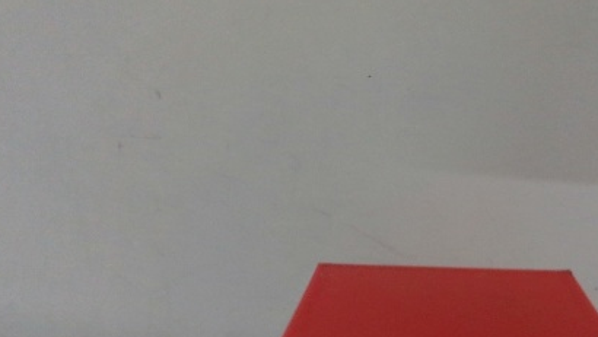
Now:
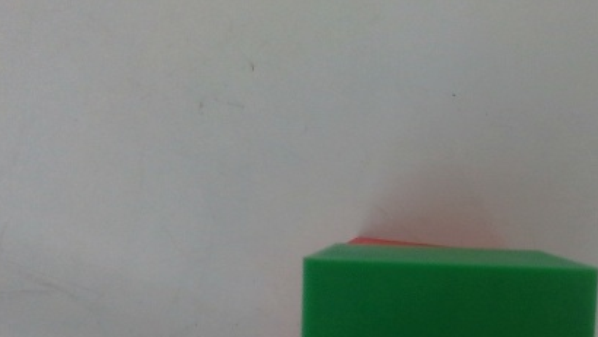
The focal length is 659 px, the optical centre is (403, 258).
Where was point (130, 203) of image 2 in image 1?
[81, 256]
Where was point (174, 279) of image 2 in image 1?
[141, 320]
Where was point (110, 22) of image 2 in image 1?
[11, 82]
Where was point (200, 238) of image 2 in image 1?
[155, 277]
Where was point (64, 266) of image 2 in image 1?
[39, 328]
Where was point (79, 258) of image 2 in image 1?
[50, 318]
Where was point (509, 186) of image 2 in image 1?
[448, 159]
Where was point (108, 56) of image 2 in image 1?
[19, 117]
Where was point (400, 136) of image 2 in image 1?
[323, 133]
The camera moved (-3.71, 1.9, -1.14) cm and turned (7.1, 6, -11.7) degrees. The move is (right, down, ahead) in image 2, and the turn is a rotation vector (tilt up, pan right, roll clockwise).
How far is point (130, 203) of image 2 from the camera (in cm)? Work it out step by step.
Same point in image 1: (81, 256)
Lens distortion: small
Without the rotation = (81, 256) rotated by (-7.1, -6, 11.7) degrees = (-10, 263)
Disparity in x = -10 − 130 = -140 px
Pixels from centre = -10 − 403 = -413 px
Depth = (focal length × move right − pixels from centre × move ahead) ÷ disparity = (659 × (-3.71) − (-413) × (-1.14)) ÷ (-140) = (-2444.89 − 470.82) ÷ (-140) = -2915.71 ÷ (-140) = 20.8 cm
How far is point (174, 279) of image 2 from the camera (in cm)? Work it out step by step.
Same point in image 1: (141, 320)
Lens distortion: small
Without the rotation = (141, 320) rotated by (-7.1, -6, 11.7) degrees = (37, 343)
Disparity in x = 37 − 174 = -137 px
Pixels from centre = 37 − 403 = -366 px
Depth = (focal length × move right − pixels from centre × move ahead) ÷ disparity = (659 × (-3.71) − (-366) × (-1.14)) ÷ (-137) = (-2444.89 − 417.24) ÷ (-137) = -2862.13 ÷ (-137) = 20.9 cm
